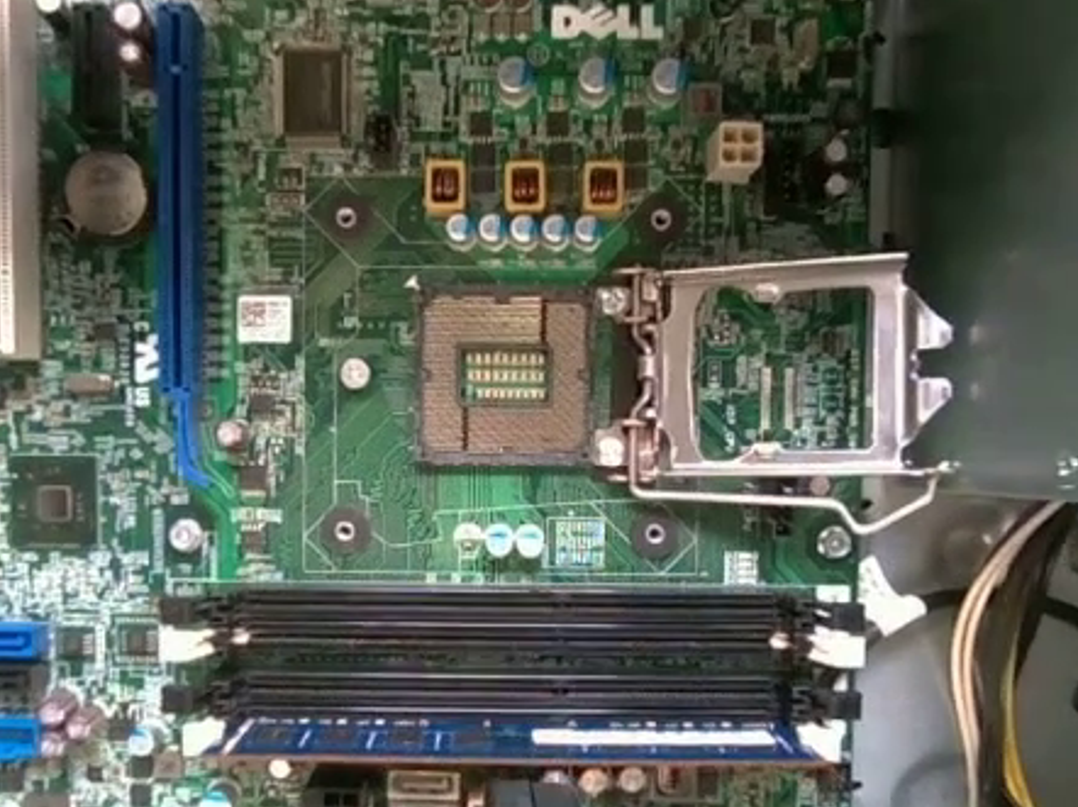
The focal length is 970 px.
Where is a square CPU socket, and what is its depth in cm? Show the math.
Position in the image: (506, 357)
Endpoints: (420, 377), (588, 377)
Apparent span = 588 − 420 = 168 px
Physical span ≈ 4.0 cm
Distance from the camera = focal length × physical span ÷ apparent span = 970 × 4.0 ÷ 168 = 23.1 cm
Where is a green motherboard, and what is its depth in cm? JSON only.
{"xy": [457, 120], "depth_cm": 23.0}
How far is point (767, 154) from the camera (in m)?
0.228
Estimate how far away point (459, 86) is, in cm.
22.9
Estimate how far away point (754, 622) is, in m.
0.230
